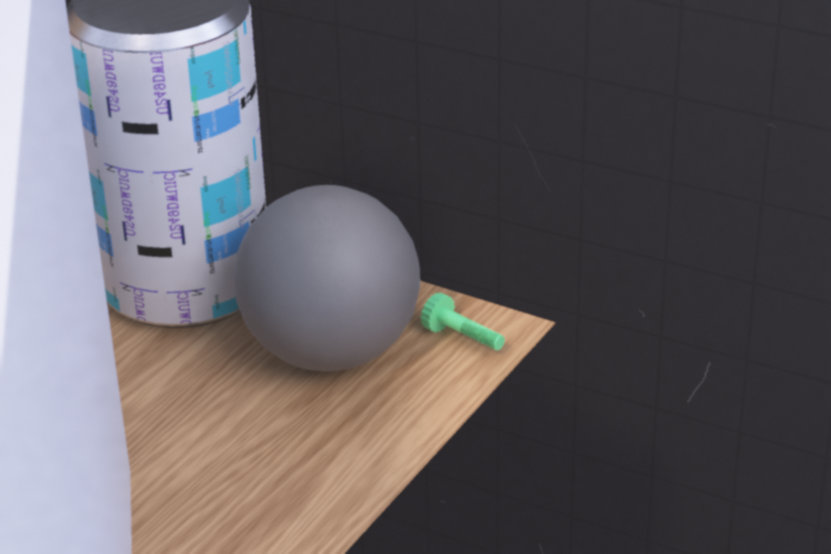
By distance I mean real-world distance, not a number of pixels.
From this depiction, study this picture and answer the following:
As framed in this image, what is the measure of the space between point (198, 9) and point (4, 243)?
325mm

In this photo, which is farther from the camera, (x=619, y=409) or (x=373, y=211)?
(x=619, y=409)

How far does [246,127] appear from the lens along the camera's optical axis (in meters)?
0.660

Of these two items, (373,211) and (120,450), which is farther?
(373,211)

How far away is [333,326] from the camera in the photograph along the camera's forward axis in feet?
2.059

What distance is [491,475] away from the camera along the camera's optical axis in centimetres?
95.1

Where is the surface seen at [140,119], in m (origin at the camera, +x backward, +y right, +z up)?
(-0.637, -0.096, 0.055)

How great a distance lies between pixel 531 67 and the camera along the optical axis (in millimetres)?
811

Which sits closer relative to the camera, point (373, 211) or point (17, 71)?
point (17, 71)

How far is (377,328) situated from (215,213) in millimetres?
78

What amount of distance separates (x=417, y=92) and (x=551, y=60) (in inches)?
2.92

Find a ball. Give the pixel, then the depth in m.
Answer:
[326, 278], 0.623 m

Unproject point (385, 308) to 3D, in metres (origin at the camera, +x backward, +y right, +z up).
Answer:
(-0.633, -0.010, -0.011)

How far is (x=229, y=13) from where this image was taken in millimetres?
638

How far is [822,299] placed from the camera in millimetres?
800

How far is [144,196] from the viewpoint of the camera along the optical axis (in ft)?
2.148

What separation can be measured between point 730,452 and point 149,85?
0.370 m

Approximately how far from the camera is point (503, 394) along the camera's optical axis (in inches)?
36.14
